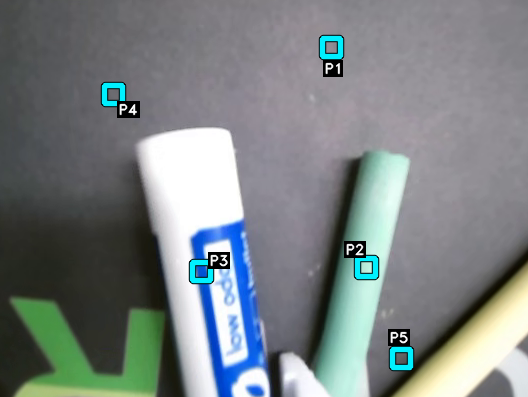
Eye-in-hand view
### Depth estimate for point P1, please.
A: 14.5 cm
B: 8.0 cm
B

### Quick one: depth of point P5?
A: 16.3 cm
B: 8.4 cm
B

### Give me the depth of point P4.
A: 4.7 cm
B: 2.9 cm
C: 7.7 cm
C

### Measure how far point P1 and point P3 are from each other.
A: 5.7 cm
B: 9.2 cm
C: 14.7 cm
A

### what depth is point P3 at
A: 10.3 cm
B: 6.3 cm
B

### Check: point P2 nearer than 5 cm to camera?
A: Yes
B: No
B

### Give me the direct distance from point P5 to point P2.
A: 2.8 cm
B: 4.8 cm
A

